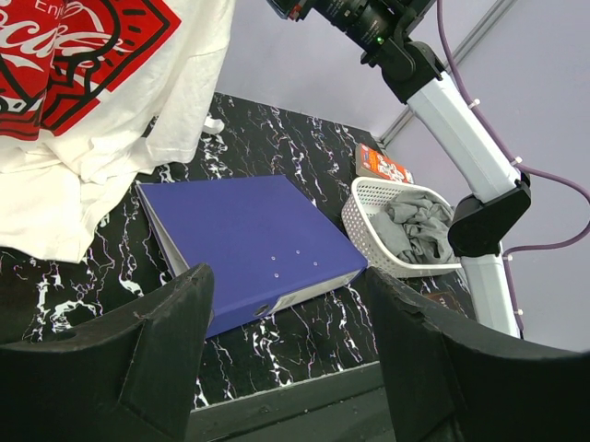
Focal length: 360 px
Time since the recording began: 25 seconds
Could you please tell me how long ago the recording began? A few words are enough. 25 seconds ago
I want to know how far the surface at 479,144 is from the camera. 466 mm
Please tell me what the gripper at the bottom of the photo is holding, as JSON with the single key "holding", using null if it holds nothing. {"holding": null}
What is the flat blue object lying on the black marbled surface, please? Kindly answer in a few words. A blue ring binder.
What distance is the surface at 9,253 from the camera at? 443 mm
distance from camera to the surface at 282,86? 951 mm
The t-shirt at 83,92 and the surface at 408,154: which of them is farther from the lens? the surface at 408,154
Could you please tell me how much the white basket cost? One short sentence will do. I can't tell the basket's price from the photo.
